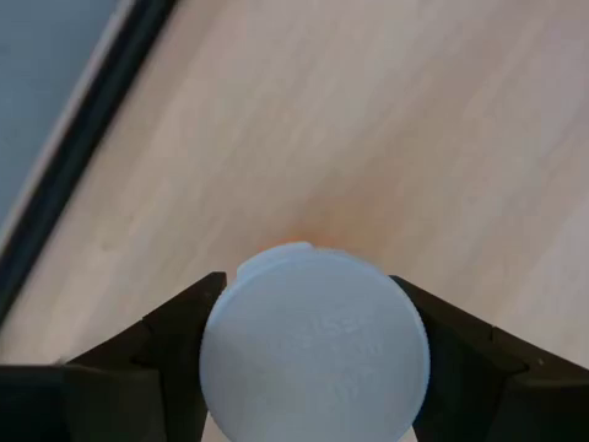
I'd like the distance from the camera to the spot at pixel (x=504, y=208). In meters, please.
Depth: 0.148 metres.
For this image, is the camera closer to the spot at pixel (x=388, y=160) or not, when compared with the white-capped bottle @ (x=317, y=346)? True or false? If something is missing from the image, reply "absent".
false
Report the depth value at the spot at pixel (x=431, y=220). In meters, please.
Estimated at 0.149 metres.
